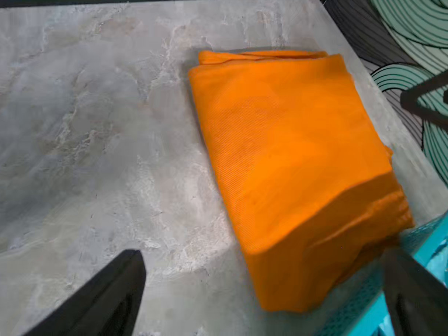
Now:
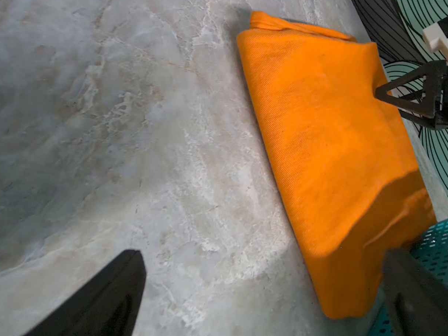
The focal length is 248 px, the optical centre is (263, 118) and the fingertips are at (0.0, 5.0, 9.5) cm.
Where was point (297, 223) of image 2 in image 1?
[235, 225]
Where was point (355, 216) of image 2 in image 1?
[299, 219]
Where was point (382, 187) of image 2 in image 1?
[341, 191]
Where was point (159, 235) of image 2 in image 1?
[108, 234]
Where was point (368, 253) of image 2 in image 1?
[317, 253]
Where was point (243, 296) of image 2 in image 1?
[180, 286]
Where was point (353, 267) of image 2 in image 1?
[293, 265]
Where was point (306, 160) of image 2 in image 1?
[245, 170]
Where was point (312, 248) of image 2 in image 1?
[247, 246]
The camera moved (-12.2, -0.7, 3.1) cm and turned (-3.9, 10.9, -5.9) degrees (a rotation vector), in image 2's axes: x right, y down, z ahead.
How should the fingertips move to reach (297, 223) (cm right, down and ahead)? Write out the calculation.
In image 1: (235, 225)
Lens distortion: small
Without the rotation = (235, 225) rotated by (3.9, -10.9, 5.9) degrees = (177, 204)
Disparity in x = 177 − 297 = -120 px
Pixels from centre = 177 − 263 = -86 px
Depth = (focal length × move right − pixels from centre × move ahead) / disparity = (248 × (-12.2) − (-86) × 3.1) / (-120) = (-3025.6 − (-266.6)) / (-120) = -2759 / (-120) = 23.0 cm
Right of the camera ≈ 3.1 cm
Down from the camera ≈ 9.2 cm
From the fingertips = (right, down, depth) − fingertips = (3.1, 9.2, 23.0) − (0.0, 5.0, 9.5) = (3.1, 4.2, 13.5) cm
Between the fingers? no
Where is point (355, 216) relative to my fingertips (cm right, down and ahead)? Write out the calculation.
In image 1: (299, 219)
Lens distortion: small
Without the rotation = (299, 219) rotated by (3.9, -10.9, 5.9) degrees = (242, 200)
Disparity in x = 242 − 355 = -113 px
Pixels from centre = 242 − 263 = -21 px
Depth = (focal length × move right − pixels from centre × move ahead) / disparity = (248 × (-12.2) − (-21) × 3.1) / (-113) = (-3025.6 − (-65.1)) / (-113) = -2960.5 / (-113) = 26.2 cm
Right of the camera ≈ 9.7 cm
Down from the camera ≈ 9.7 cm
From the fingertips = (right, down, depth) − fingertips = (9.7, 9.7, 26.2) − (0.0, 5.0, 9.5) = (9.7, 4.7, 16.7) cm
Between the fingers? no
